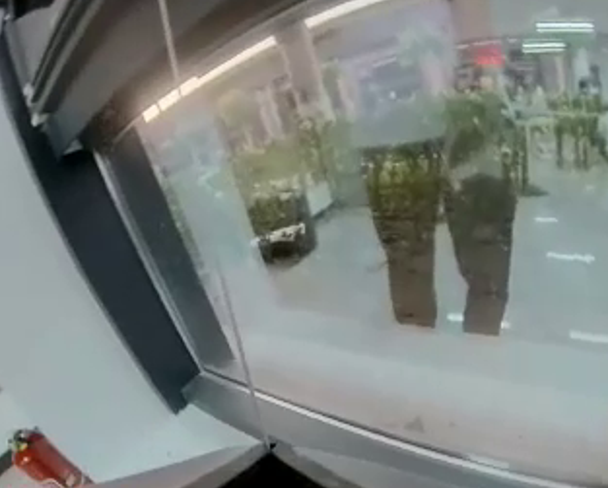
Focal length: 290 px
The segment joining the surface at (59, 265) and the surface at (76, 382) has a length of 0.24m.
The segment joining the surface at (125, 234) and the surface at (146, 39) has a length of 0.41m.
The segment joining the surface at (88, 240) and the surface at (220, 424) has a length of 0.49m.
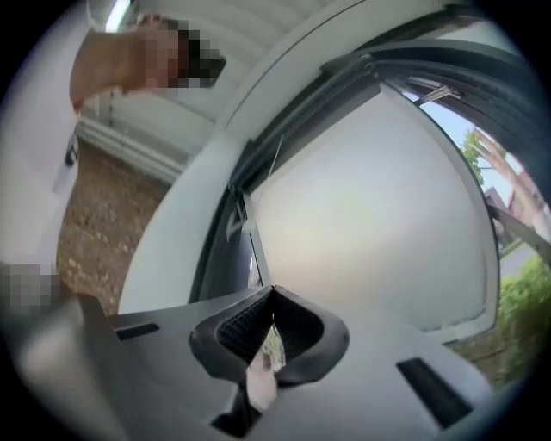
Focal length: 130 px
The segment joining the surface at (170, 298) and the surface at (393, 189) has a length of 0.78m.
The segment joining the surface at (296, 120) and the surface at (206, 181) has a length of 0.55m.
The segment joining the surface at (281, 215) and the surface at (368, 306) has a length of 0.45m.
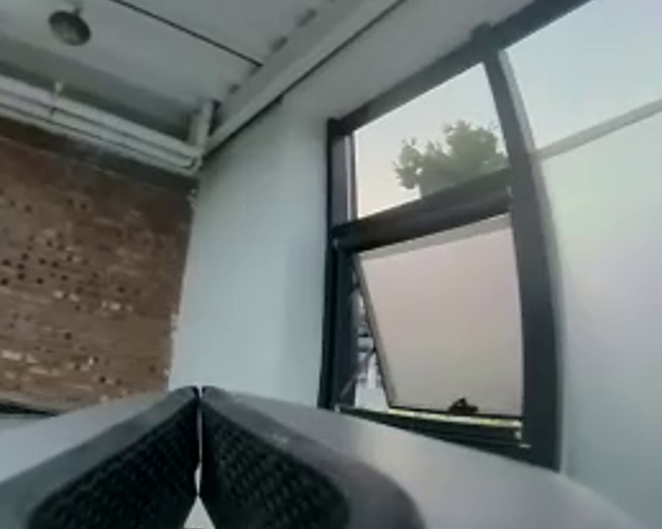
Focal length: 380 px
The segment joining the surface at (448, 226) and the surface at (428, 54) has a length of 0.79m.
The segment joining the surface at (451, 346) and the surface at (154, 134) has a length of 1.94m.
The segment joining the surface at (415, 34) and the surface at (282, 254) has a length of 1.13m.
